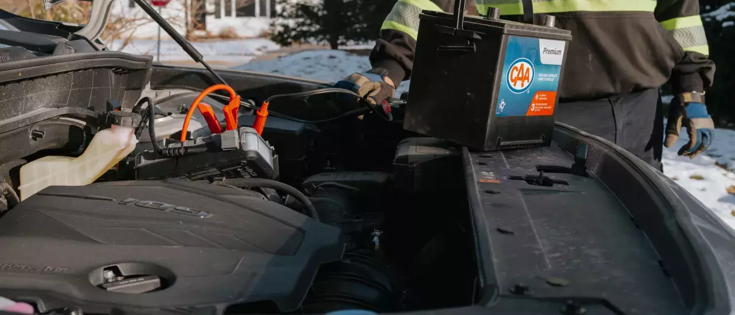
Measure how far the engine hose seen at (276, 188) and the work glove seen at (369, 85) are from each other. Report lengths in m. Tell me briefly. approx 0.46 m
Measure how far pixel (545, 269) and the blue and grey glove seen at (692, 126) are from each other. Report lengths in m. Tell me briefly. approx 1.20 m
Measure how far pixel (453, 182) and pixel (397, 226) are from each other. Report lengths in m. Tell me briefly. approx 0.17 m
